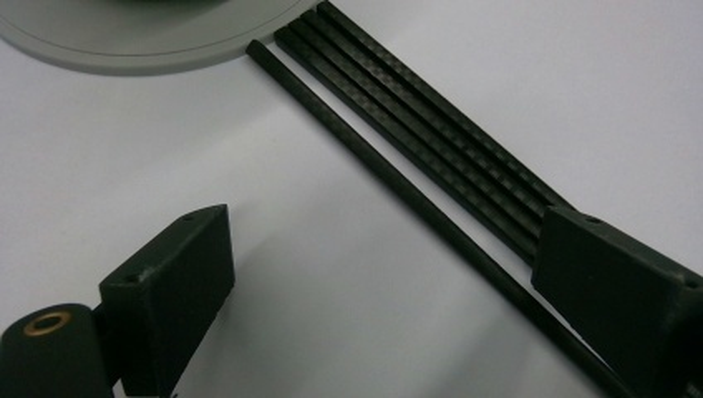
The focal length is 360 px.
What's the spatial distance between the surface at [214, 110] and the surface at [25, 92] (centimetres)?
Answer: 6.7
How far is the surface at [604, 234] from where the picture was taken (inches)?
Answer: 2.8
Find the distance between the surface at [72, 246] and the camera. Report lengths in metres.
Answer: 0.102
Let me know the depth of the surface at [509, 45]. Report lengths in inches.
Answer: 5.6
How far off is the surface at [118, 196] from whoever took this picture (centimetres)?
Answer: 10.9
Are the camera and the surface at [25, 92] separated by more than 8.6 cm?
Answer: yes
